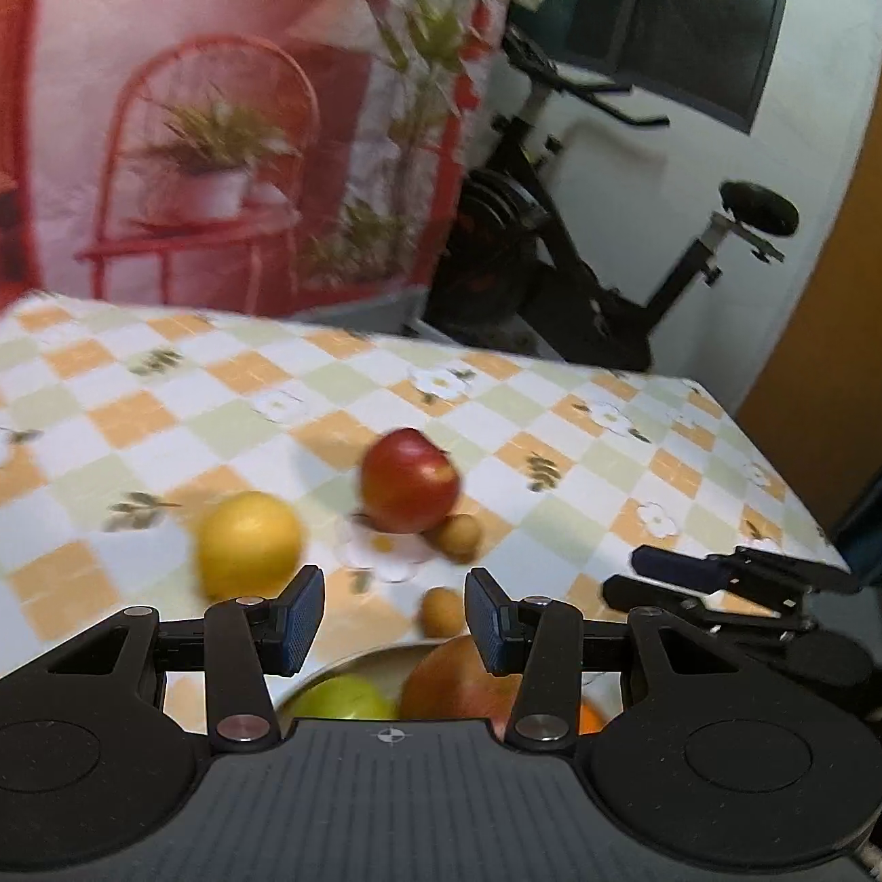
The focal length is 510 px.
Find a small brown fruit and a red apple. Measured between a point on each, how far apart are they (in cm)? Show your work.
Small brown fruit: at (456, 537), depth ≈ 29.8 cm
Red apple: at (411, 482), depth ≈ 27.5 cm
Difference in the image plane ≈ 4.4 cm
Depth difference = 29.8 − 27.5 = 2.3 cm
Total distance = √(difference in the image plane² + depth difference²) = √(4.4² + 2.3²) = 5.0 cm
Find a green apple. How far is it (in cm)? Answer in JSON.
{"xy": [347, 696], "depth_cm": 18.4}
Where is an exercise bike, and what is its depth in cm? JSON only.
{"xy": [490, 280], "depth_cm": 134.1}
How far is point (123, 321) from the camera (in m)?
0.440
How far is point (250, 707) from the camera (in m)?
0.062
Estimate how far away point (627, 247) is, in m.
1.273
